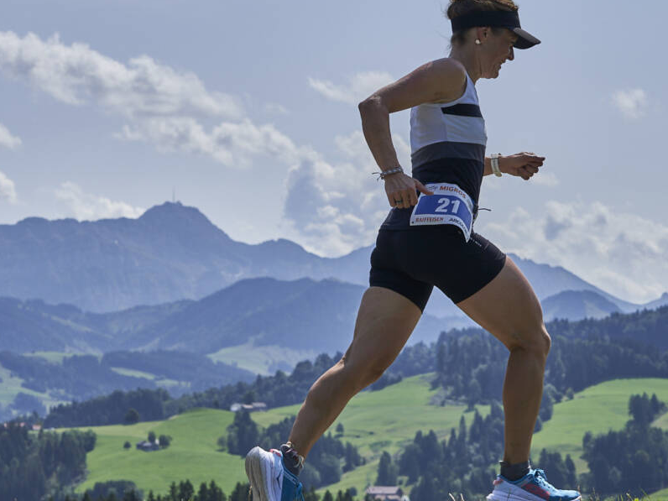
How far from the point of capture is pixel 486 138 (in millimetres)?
5644

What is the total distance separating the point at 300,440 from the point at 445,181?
1.51 metres

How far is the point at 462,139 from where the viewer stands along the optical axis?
554 centimetres

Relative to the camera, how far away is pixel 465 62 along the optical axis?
5.80 metres

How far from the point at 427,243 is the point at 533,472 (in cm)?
145

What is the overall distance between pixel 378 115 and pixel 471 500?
2.75 meters

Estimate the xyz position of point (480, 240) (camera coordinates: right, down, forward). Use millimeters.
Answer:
(746, -51, 5466)

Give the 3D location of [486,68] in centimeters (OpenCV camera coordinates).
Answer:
(83, -99, 584)

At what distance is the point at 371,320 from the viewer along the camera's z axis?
5445 mm

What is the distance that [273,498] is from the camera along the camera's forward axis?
5062mm

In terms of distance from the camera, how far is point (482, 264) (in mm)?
5355

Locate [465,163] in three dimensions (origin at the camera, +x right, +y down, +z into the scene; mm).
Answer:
(671, -449, 5490)

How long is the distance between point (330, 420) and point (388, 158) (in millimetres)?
1344

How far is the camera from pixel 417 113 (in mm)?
5587

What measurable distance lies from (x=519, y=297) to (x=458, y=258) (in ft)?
1.39

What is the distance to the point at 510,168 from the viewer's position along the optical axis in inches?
252

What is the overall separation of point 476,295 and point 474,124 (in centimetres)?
91

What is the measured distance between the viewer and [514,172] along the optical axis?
6394 millimetres
